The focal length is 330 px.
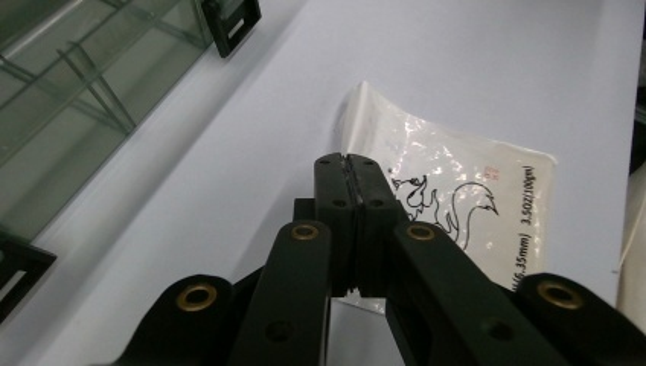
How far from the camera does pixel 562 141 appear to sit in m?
0.15

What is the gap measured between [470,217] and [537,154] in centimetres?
4.9

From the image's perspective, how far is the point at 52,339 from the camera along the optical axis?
0.09 meters

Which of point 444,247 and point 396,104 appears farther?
point 396,104

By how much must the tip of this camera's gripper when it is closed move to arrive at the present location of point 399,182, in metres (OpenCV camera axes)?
(0.019, -0.002, 0.012)

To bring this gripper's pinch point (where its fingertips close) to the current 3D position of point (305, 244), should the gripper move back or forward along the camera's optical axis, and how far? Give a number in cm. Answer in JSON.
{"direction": "back", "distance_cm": 4.5}

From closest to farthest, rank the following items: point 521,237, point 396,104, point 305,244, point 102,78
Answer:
point 305,244, point 102,78, point 521,237, point 396,104

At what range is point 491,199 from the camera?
126 mm

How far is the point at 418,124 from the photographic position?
0.14m

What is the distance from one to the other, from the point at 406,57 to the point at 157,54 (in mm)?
105

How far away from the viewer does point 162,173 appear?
4.63 inches

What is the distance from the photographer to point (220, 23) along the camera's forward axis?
12.2 cm

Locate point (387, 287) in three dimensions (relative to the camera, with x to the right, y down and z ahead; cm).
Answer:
(1.6, 2.6, 8.3)

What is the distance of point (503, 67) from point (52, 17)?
201mm

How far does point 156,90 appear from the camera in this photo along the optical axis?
0.398 feet

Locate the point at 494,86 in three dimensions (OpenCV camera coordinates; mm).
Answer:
(80, -45, 153)

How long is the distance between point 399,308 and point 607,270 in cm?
10.1

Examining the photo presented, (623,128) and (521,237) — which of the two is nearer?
(521,237)

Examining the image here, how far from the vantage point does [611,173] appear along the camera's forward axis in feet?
0.47

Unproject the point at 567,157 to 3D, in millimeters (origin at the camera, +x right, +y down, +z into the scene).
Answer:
(106, -11, 142)

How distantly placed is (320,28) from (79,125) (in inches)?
4.20

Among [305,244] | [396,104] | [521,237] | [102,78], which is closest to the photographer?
[305,244]

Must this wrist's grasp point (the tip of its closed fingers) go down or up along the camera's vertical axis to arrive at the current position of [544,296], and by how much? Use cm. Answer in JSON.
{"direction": "down", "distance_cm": 1.8}

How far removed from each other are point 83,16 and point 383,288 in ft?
0.53

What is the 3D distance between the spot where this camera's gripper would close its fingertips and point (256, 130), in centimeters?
4.6

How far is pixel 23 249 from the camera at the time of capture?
0.09m

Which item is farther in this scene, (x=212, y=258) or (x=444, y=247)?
(x=212, y=258)
